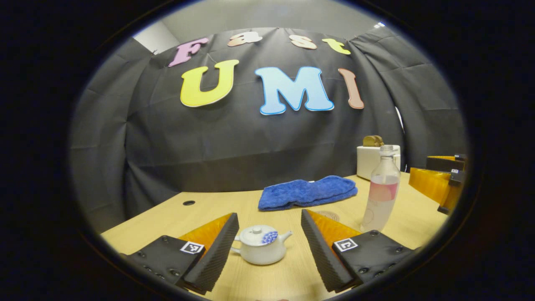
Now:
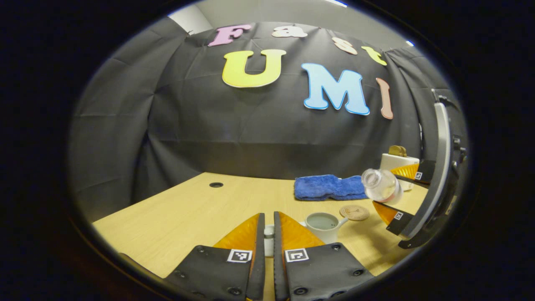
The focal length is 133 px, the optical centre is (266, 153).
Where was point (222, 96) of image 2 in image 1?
[183, 117]
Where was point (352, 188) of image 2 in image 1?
[319, 192]
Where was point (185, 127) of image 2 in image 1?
[156, 152]
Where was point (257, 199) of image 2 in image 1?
[222, 214]
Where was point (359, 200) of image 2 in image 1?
[330, 203]
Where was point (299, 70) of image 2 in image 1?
[254, 77]
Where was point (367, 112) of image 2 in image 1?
[331, 106]
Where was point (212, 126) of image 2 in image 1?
[179, 148]
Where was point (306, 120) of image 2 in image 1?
[266, 127]
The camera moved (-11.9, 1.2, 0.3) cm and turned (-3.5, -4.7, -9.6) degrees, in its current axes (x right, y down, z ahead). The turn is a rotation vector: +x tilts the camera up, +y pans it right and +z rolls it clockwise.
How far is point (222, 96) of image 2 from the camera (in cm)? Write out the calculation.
Same point in image 1: (183, 117)
Lens distortion: too large to triangulate
Estimated depth ≈ 57.2 cm
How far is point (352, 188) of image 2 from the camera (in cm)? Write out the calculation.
Same point in image 1: (319, 192)
Lens distortion: too large to triangulate
Estimated depth ≈ 39.9 cm
